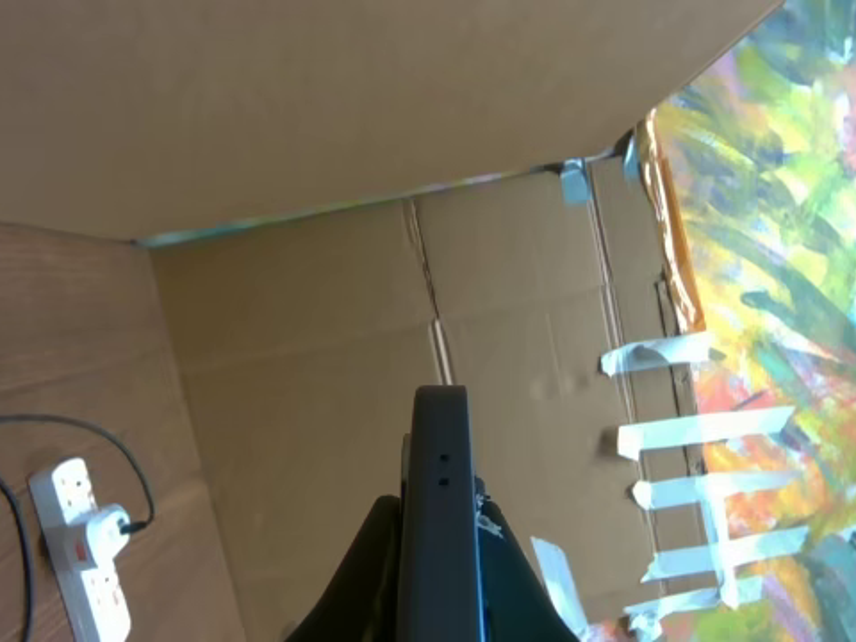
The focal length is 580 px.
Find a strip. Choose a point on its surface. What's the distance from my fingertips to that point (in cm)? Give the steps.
Where the fingertips would meet: at (440, 527), depth ≈ 9.5 cm
Strip: at (699, 428), depth ≈ 100.7 cm
Forward = object depth - fingertip depth = 100.7 - 9.5 = 91.2 cm
Right of the fingertips ≈ 44.4 cm
Down from the fingertips ≈ 15.3 cm
Distance = √(forward² + right² + down²) = √(91.2² + 44.4² + 15.3²) = 102.6 cm
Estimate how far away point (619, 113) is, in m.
0.698
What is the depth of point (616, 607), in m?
1.026
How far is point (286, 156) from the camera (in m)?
0.592
